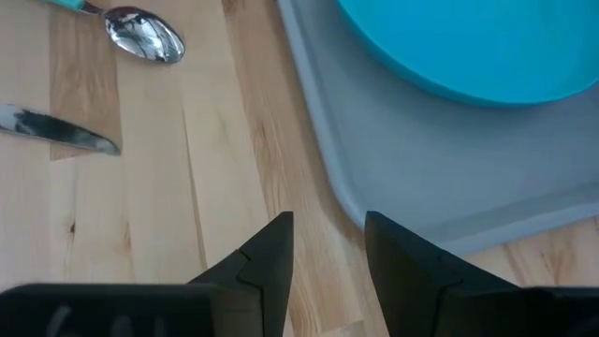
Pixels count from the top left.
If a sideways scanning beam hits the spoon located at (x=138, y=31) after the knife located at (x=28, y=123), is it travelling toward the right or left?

right

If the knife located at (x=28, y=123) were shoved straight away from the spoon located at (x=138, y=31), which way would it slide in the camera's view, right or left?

left

